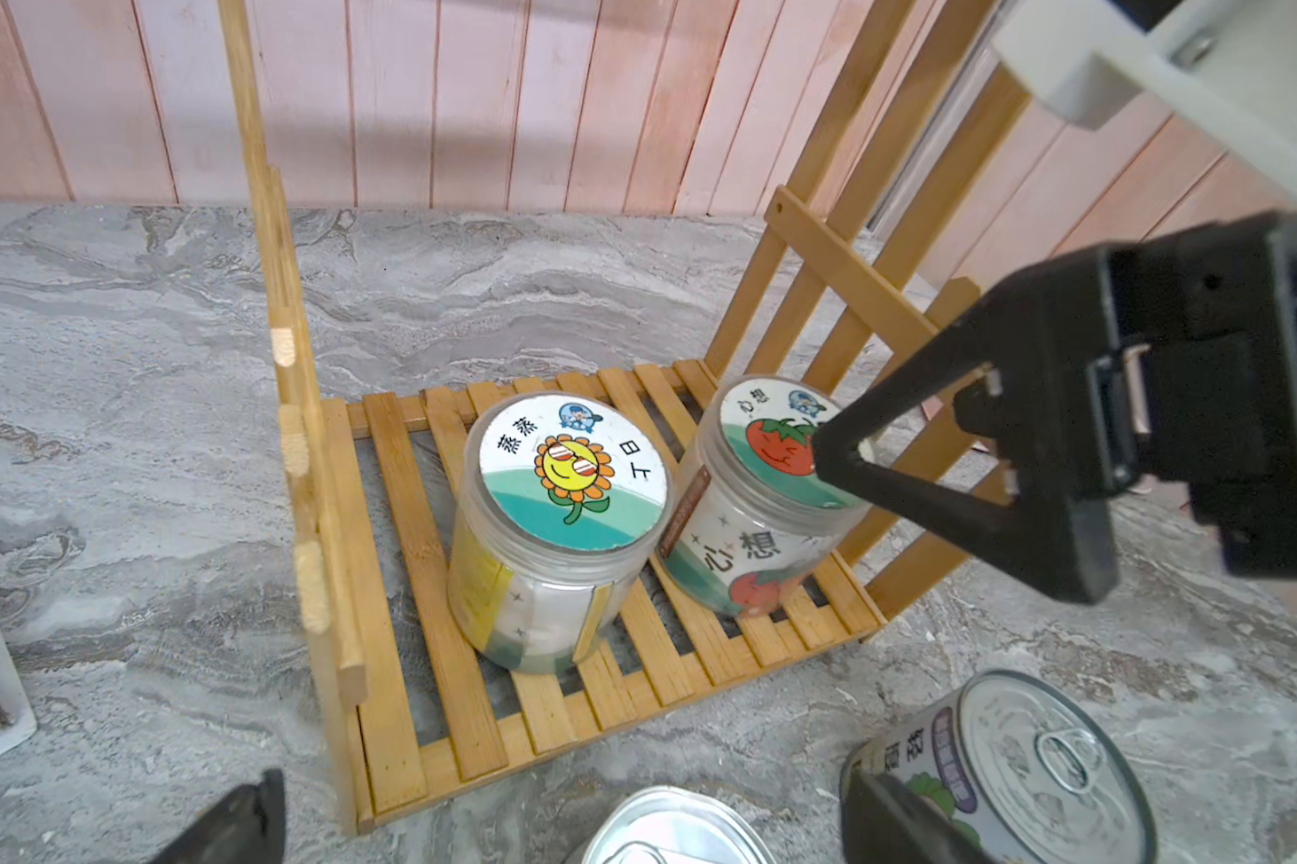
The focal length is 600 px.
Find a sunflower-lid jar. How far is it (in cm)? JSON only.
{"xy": [563, 480], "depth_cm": 22.2}
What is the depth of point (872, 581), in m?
0.332
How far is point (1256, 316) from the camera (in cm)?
10.3
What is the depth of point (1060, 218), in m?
0.595
